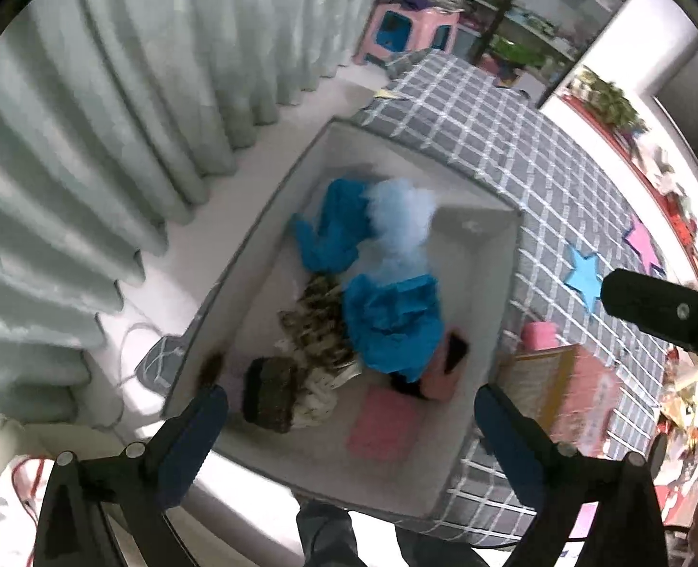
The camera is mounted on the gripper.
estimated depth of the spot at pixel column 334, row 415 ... 0.25m
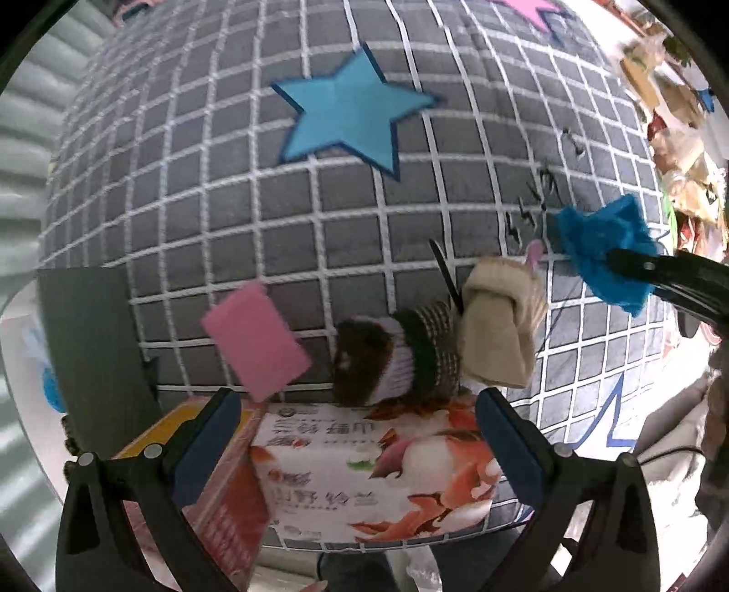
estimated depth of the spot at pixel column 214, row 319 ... 0.16m
